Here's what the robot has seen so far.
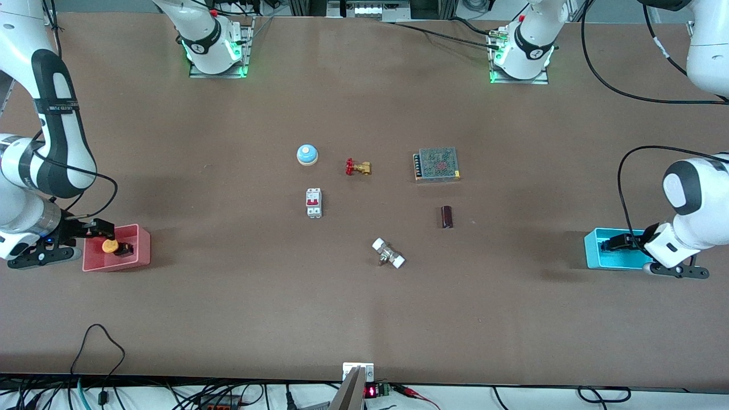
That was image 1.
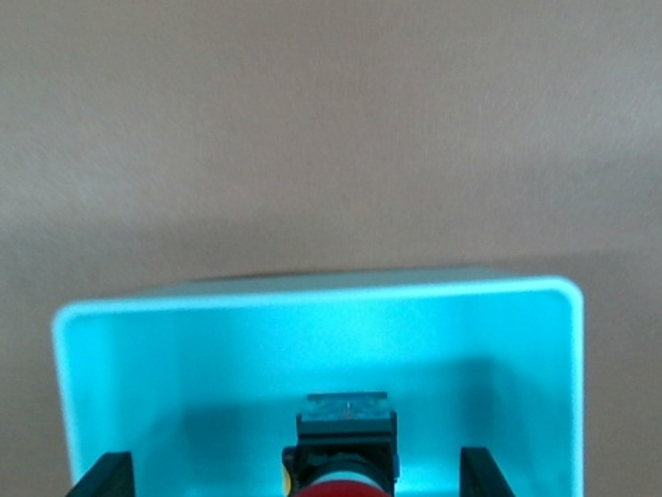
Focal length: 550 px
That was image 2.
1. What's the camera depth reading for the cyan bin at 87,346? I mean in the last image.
Maybe 16.0 centimetres.
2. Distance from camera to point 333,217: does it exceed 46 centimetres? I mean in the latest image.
No
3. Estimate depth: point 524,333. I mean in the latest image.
I'd say 18.5 centimetres.
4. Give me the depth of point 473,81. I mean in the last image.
I'd say 20.6 centimetres.
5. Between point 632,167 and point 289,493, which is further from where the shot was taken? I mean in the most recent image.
Point 632,167 sits farther back.
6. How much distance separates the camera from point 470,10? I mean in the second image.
The camera is 20.3 centimetres from point 470,10.
